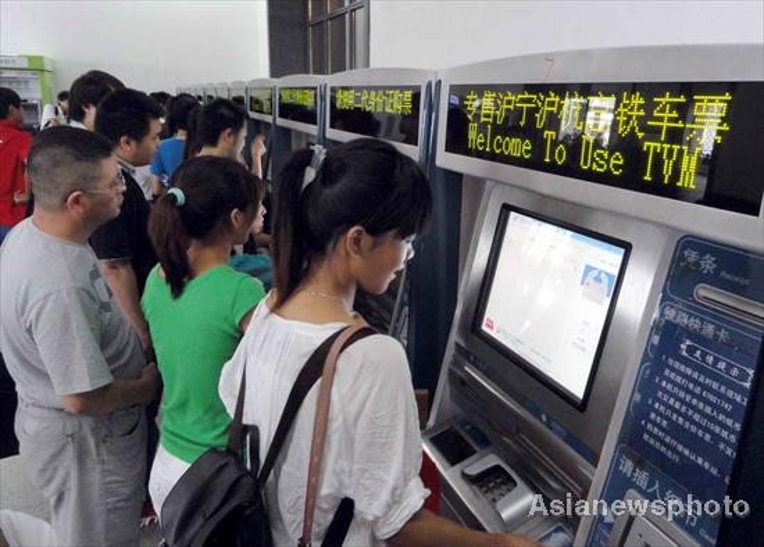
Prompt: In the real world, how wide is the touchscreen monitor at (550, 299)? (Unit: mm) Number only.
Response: 362

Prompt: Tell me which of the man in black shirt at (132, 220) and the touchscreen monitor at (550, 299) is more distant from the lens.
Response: man in black shirt

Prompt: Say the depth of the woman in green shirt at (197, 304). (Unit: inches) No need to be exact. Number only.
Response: 65

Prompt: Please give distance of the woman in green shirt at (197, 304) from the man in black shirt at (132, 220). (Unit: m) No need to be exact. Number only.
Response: 0.78

